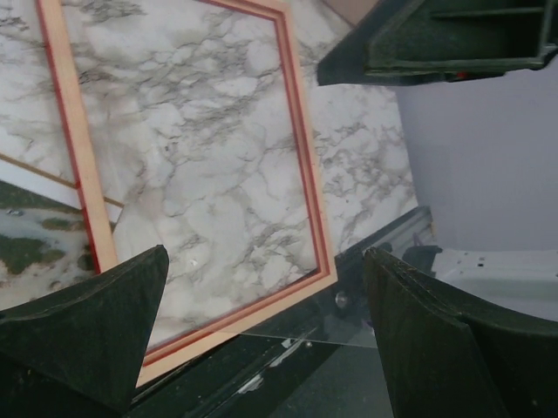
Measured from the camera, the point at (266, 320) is 47.4 centimetres away.
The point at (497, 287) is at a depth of 43.9 centimetres.
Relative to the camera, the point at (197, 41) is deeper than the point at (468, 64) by 26.5 centimetres.
